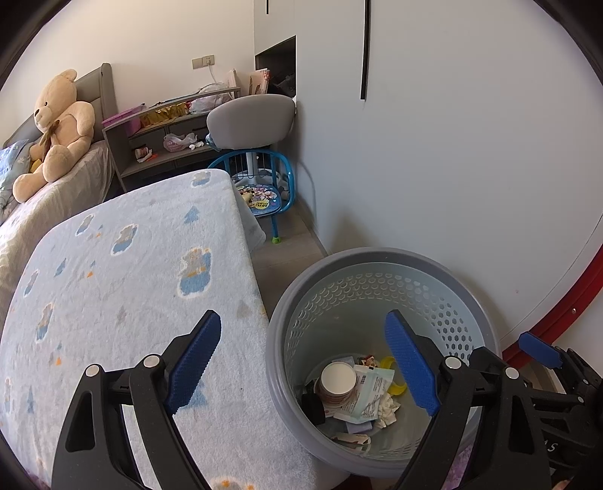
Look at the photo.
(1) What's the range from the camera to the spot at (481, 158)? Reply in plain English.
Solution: Around 23.1 centimetres.
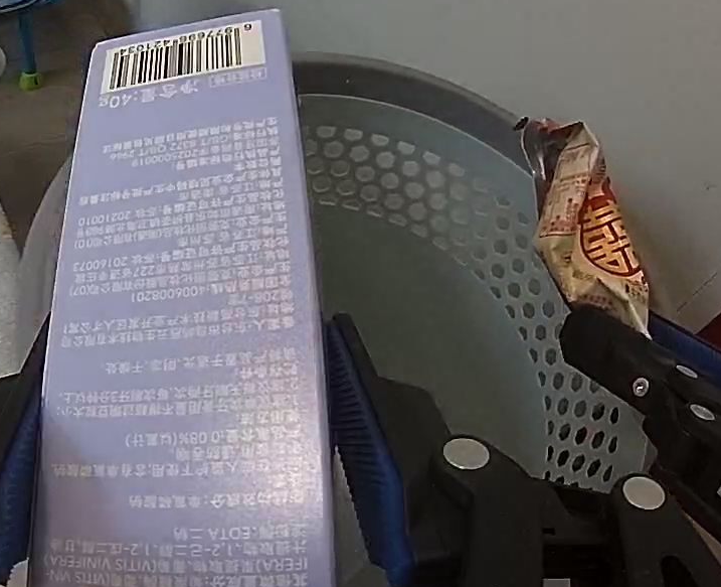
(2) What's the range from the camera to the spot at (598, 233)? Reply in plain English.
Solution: Around 19.1 centimetres.
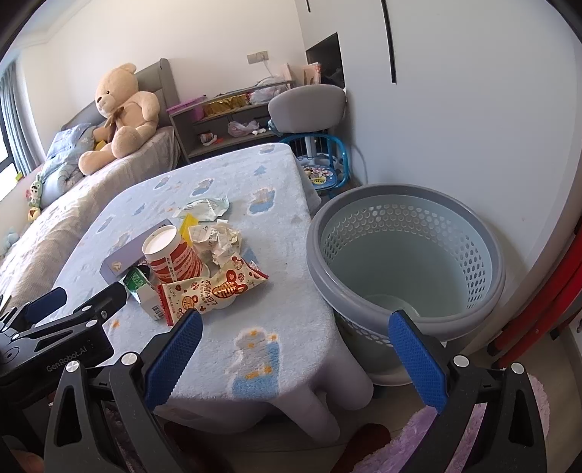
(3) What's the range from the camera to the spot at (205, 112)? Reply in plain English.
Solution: Around 163.4 centimetres.
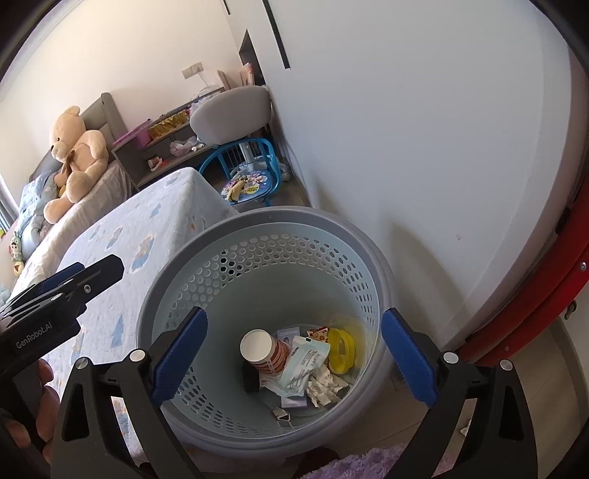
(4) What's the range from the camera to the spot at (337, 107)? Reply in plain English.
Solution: Around 29.5 centimetres.
